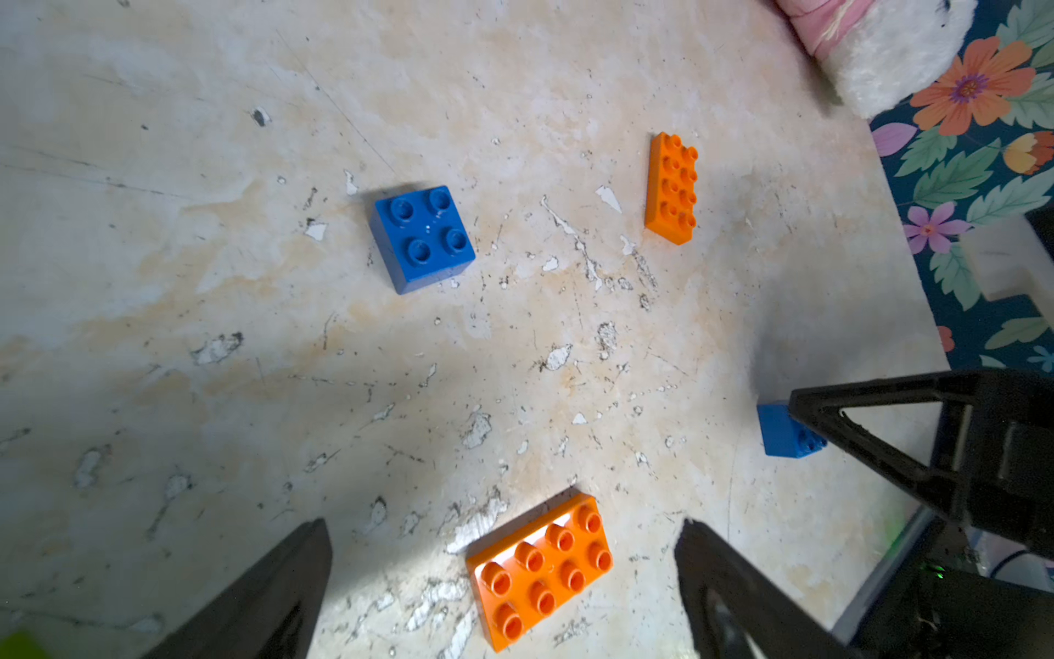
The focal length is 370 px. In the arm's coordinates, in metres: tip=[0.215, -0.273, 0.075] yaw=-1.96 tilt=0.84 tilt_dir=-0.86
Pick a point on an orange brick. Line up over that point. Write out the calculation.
Orange brick: at (532, 570)
Going straight down, the gripper lands at: (438, 501)
Gap right in the picture ≈ 0.038 m
Gap up in the picture ≈ -0.026 m
Picture right, in the arm's axes = (cos(yaw), sin(yaw)) = (cos(-1.96), sin(-1.96)) = (-0.379, -0.925)
Picture up, in the arm's axes = (-sin(yaw), cos(yaw)) = (0.925, -0.379)
Move = gap right × picture right + gap up × picture up = 0.038 × (-0.379, -0.925) + (-0.026) × (0.925, -0.379) = (-0.038, -0.025) m
Goal = tip + move = (0.215, -0.273) + (-0.038, -0.025) = (0.177, -0.298) m
Distance to move = √((-0.038)² + (-0.025)²) = 0.045 m
Already lined up (within 0.02 m)? 0.045 ≥ 0.02, so no
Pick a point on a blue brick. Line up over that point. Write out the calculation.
Blue brick: at (415, 223)
Going straight down, the gripper lands at: (438, 501)
Gap right in the picture ≈ -0.022 m
Gap up in the picture ≈ 0.100 m
Picture right, in the arm's axes = (cos(yaw), sin(yaw)) = (cos(-1.96), sin(-1.96)) = (-0.379, -0.925)
Picture up, in the arm's axes = (-sin(yaw), cos(yaw)) = (0.925, -0.379)
Move = gap right × picture right + gap up × picture up = -0.022 × (-0.379, -0.925) + 0.100 × (0.925, -0.379) = (0.101, -0.018) m
Goal = tip + move = (0.215, -0.273) + (0.101, -0.018) = (0.316, -0.291) m
Distance to move = √(0.101² + (-0.018)²) = 0.103 m
Already lined up (within 0.02 m)? 0.103 ≥ 0.02, so no
